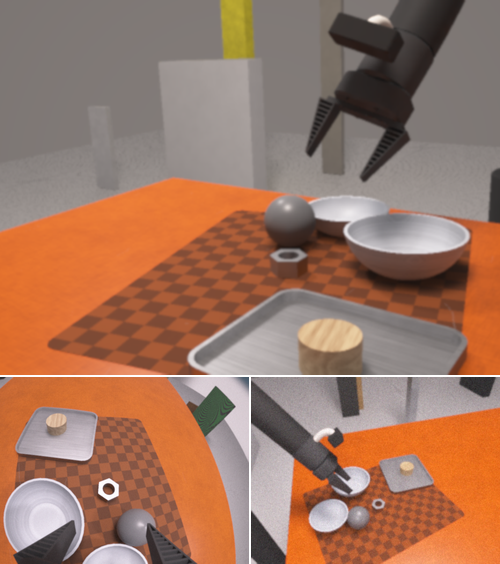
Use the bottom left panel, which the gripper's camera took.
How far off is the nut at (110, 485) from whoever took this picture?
Measured from the camera, the nut at (110, 485) is 21.5 cm away.
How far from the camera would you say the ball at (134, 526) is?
The range from the camera to the ball at (134, 526) is 15.0 cm.
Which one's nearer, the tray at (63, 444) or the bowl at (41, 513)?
Looking at the tray at (63, 444) and the bowl at (41, 513), the camera sits closer to the bowl.
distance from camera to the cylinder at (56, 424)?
Relative to the camera, the cylinder at (56, 424) sits at a depth of 21.5 cm.
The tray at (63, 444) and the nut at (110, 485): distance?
Going straight from the tray at (63, 444) to the nut at (110, 485) covers 12.2 cm.
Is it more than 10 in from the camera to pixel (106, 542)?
Nope.
